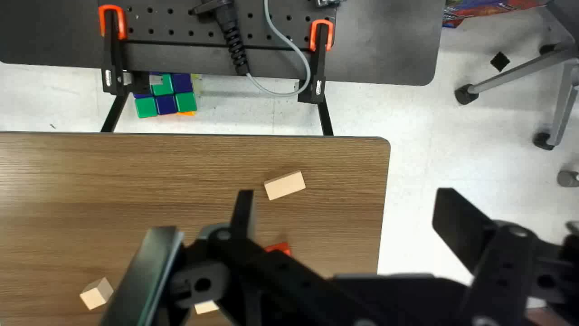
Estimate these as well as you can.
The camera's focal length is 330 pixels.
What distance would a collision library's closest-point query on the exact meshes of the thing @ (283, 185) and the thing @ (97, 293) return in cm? 29.7 centimetres
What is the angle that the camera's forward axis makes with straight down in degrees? 16 deg
